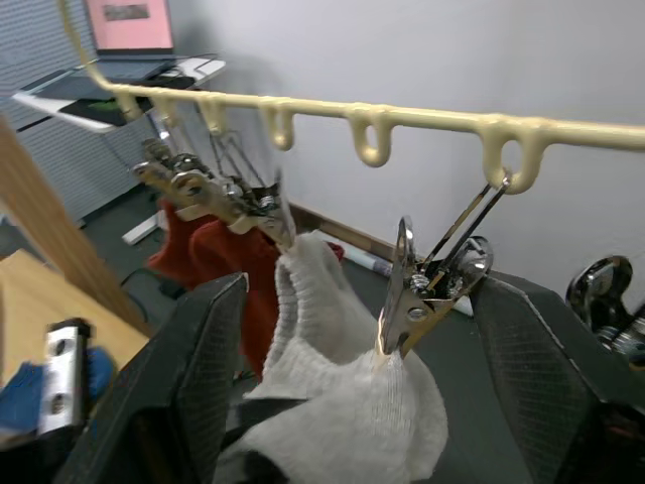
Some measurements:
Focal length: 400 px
Q1. Does the camera see the point at <192, 308> from a shorter distance than the point at <433, 305>?
A1. yes

Q2. Does the camera see the point at <481, 279> from a shorter distance than the point at <22, 305>?
A2. yes

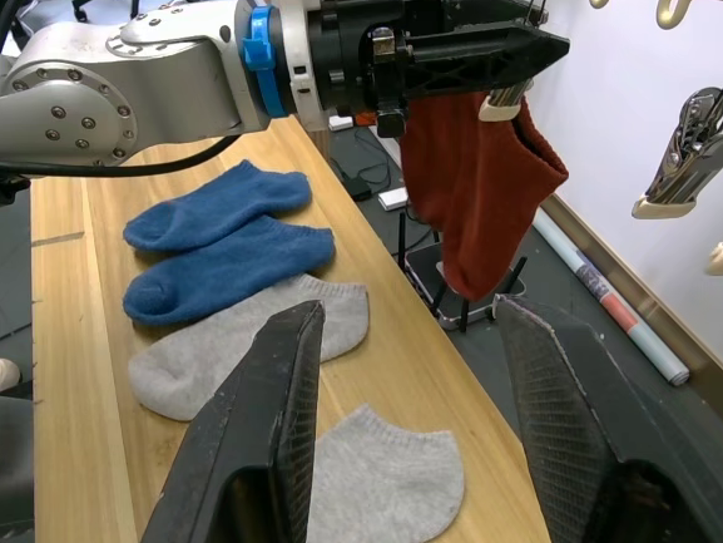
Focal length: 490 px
Q3. Does the camera see the point at <582, 433> from a shorter distance than the point at <49, 90>?
A3. yes

Q4. Does the camera see the point at <52, 206> from a shorter distance than the point at <603, 248>?
A4. yes

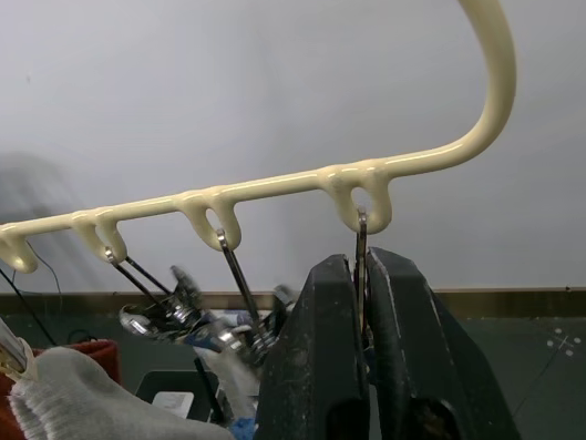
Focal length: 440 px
Q5. Does the camera see the point at <453, 349> from a shorter distance than the point at <363, 265>?
A5. yes

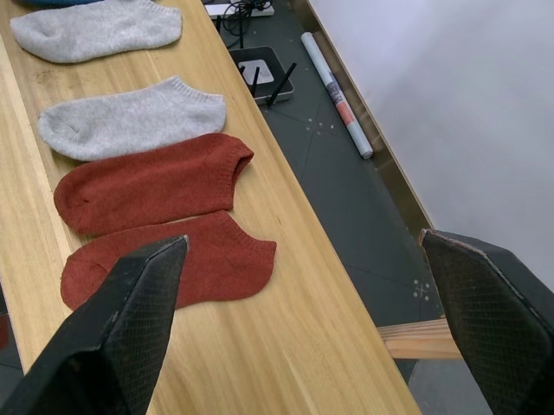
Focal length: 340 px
Q6. Does the camera see the point at <155, 19> from a shorter distance than the red socks at <155, 186>?
A6. no

